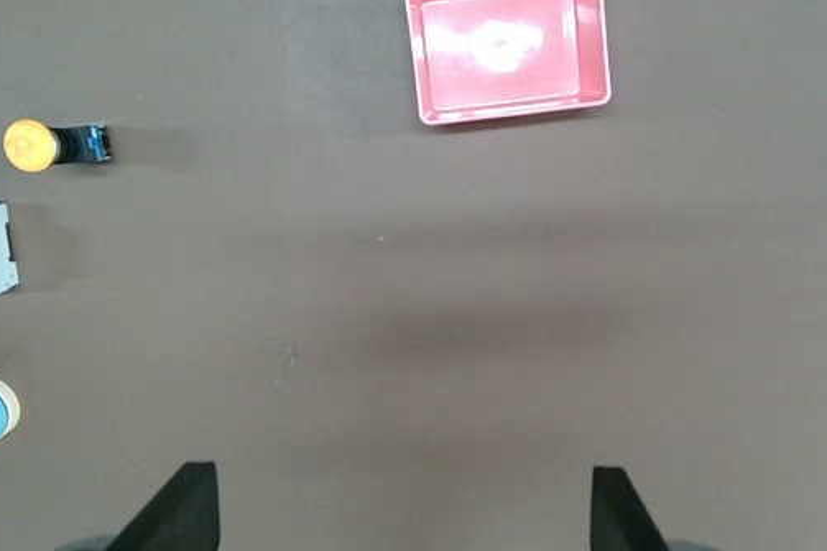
The pink box at (508, 33), left of the hand or right of it?
Answer: right
How far is it, along the gripper's heading, from the fingertips to the pink box at (508, 33) in inches? Just the number.
Answer: 15.4
